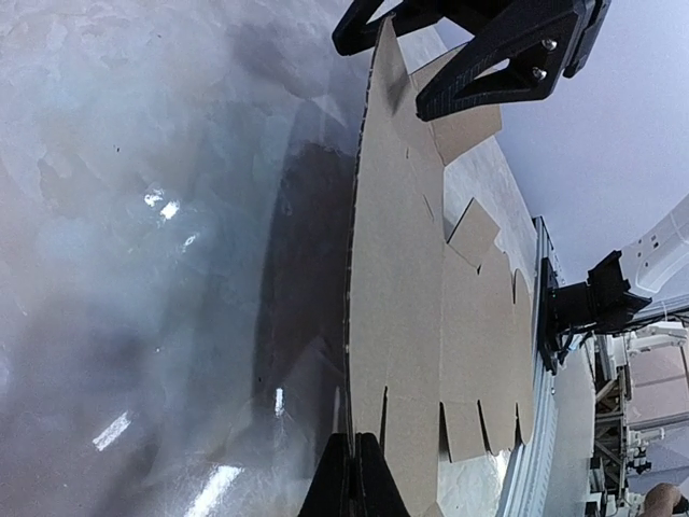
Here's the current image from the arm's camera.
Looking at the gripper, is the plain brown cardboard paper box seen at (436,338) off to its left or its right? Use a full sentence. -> To line up with the plain brown cardboard paper box seen at (436,338), the gripper must shift right.
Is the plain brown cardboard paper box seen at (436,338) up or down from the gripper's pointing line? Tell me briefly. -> Move the gripper down.
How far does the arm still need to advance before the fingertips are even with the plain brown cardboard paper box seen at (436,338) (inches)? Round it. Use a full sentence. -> To be level with the plain brown cardboard paper box seen at (436,338), the gripper must still advance 5 in.
